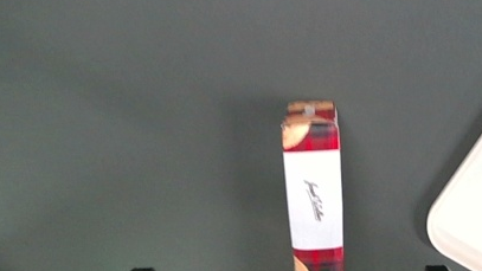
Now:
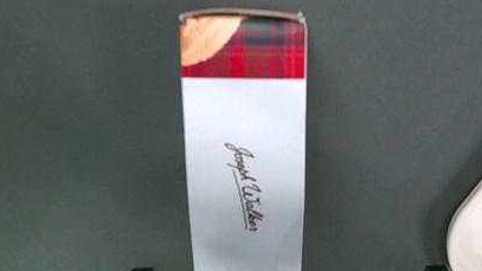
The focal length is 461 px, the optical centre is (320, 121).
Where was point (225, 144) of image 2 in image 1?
[304, 181]
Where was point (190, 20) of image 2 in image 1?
[285, 127]
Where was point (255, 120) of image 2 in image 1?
[317, 169]
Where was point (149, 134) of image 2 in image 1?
[252, 171]
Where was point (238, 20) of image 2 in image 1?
[308, 126]
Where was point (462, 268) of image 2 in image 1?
[438, 241]
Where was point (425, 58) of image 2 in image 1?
[406, 119]
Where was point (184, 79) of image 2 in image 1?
[284, 154]
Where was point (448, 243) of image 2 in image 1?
[428, 226]
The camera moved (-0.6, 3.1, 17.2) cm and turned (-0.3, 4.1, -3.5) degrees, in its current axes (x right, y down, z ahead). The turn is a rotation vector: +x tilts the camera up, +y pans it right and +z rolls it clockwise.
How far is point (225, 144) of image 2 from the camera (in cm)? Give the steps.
Match in image 1: (304, 181)
Lens distortion: small
Corrected for the turn = (304, 181) rotated by (0.3, -4.1, 3.5) degrees = (267, 177)
Disparity in x = 267 - 225 = 42 px
Pixels from centre = 267 - 320 = -53 px
Depth = (focal length * move right - pixels from centre * move ahead) / disparity = (461 * (-0.6) - (-53) * 17.2) / 42 = (-276.6 - (-911.6)) / 42 = 635 / 42 = 15.1 cm
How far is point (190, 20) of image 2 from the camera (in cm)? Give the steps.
Match in image 1: (285, 127)
Lens distortion: small
Corrected for the turn = (285, 127) rotated by (0.3, -4.1, 3.5) degrees = (251, 121)
Disparity in y = 121 - 20 = 101 px
Pixels from centre = 121 - 121 = 0 px
Depth = (focal length * move down - pixels from centre * move ahead) / disparity = (461 * 3.1 - 0 * 17.2) / 101 = (1429.1 - 0) / 101 = 1429.1 / 101 = 14.1 cm
